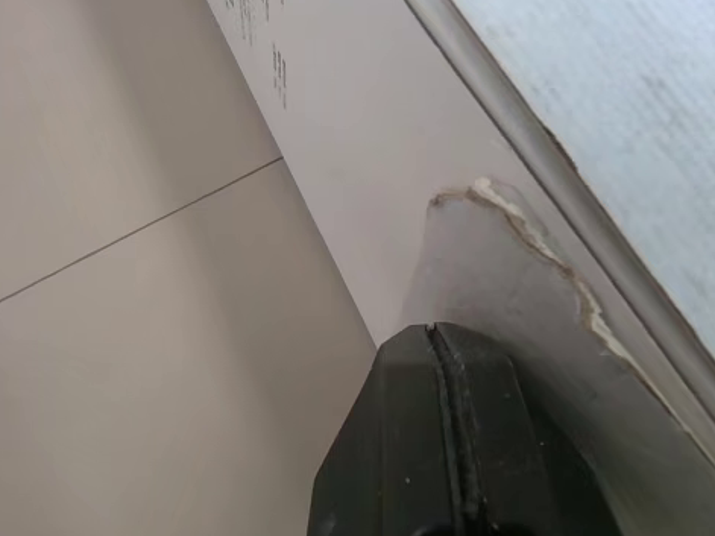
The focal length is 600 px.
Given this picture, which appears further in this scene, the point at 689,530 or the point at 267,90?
the point at 267,90

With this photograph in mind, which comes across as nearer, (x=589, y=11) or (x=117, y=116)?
(x=589, y=11)

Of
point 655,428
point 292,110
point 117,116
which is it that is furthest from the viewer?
point 117,116

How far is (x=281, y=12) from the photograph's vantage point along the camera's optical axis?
12.9cm

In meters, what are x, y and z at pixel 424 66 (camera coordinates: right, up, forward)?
(0.009, 0.027, 0.083)

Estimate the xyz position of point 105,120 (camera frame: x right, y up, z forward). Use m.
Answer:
(-0.075, 0.044, 0.189)

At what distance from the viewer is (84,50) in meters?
0.20

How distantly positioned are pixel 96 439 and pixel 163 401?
1.6 cm

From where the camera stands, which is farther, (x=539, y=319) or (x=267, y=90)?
(x=267, y=90)

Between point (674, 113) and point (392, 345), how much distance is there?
4.6 cm

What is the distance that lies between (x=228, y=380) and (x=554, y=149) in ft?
0.33

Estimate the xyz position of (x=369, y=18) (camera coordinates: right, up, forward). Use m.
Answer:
(0.002, 0.037, 0.092)

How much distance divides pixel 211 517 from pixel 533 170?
0.10m

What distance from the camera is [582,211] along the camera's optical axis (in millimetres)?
66

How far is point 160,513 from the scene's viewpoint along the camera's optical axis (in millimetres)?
126

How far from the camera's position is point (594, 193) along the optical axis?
0.214 feet

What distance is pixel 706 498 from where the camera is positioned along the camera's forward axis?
6.0cm

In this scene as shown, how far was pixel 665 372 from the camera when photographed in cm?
6.1

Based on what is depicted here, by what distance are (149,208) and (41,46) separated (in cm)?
7.8

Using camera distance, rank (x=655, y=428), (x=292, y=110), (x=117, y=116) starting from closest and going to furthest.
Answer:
1. (x=655, y=428)
2. (x=292, y=110)
3. (x=117, y=116)

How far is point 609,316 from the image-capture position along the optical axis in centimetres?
6.5

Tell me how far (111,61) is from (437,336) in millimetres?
165

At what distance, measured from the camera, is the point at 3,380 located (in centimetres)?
14.5
